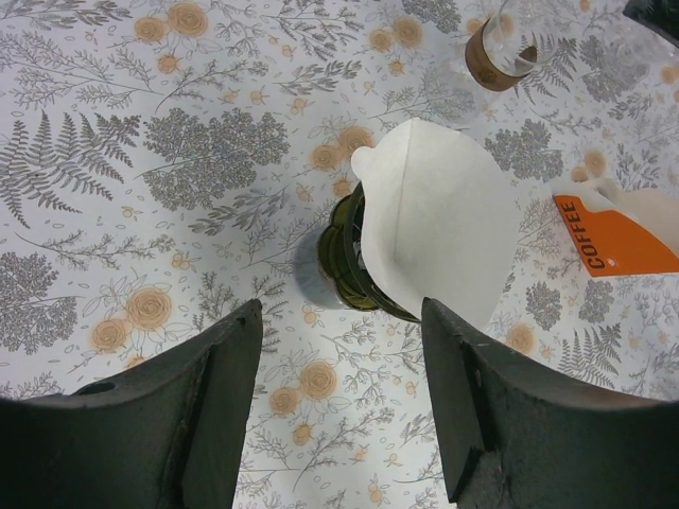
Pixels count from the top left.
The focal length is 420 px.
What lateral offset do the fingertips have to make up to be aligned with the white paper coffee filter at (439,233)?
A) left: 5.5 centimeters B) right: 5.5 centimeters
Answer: B)
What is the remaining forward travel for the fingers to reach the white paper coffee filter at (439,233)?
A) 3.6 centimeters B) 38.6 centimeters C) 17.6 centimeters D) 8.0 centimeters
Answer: D)
